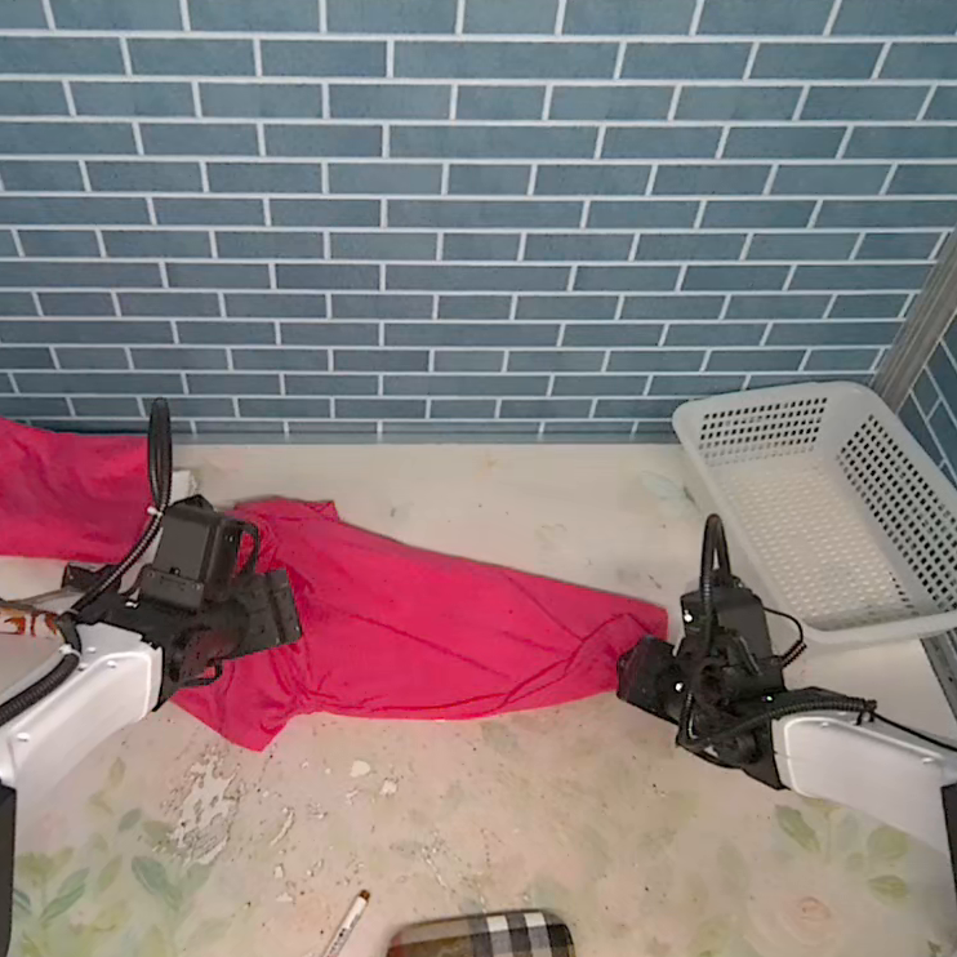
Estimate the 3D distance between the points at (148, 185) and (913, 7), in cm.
74.8
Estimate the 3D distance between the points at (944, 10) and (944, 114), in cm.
10.7
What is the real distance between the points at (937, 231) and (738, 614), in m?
0.604
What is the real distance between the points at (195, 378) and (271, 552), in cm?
27.1
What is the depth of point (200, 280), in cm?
107.8
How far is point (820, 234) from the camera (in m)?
1.042
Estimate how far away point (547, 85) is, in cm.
91.3
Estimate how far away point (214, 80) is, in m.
0.906
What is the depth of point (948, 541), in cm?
104.8
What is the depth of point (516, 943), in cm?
80.5
